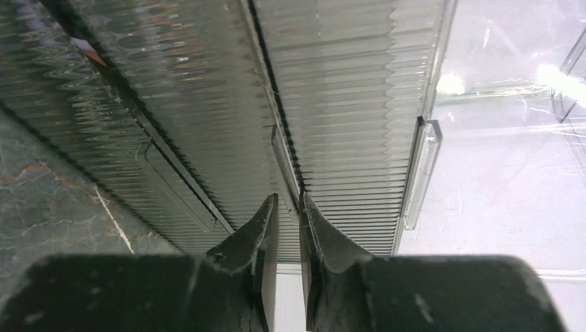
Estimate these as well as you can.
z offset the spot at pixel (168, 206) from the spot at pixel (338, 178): 1.3 in.
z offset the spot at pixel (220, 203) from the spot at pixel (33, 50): 2.5 in.
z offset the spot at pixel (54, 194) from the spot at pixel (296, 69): 1.5 in.
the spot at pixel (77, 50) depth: 4.0 in.
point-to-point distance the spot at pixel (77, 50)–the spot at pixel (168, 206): 3.8 in.
